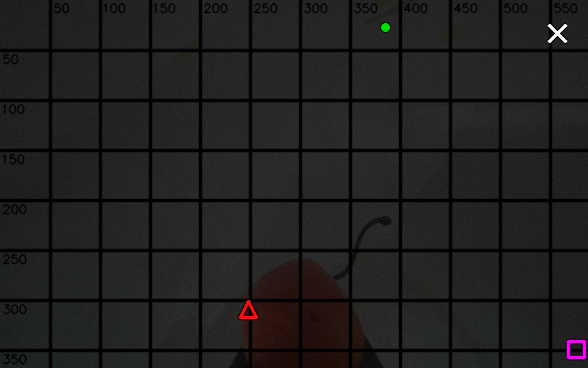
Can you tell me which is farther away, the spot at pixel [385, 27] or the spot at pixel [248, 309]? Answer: spot at pixel [385, 27]
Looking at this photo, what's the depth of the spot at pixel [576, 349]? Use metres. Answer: 0.157
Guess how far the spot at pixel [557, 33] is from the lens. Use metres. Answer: 0.210
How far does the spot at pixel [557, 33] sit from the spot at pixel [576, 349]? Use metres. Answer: 0.203
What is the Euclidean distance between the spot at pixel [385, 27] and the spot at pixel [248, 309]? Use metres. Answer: 0.277
